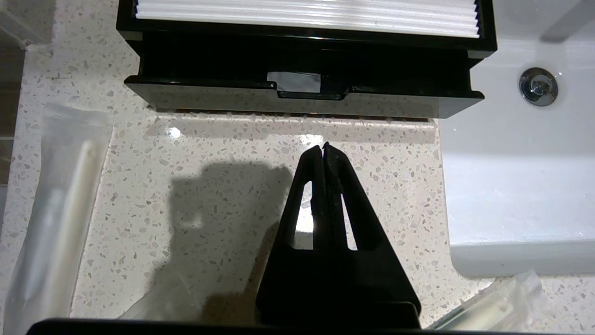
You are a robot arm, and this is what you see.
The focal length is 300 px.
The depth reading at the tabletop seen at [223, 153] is 22 cm.
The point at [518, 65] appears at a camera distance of 42 cm.
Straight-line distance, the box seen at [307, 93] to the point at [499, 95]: 35 cm.
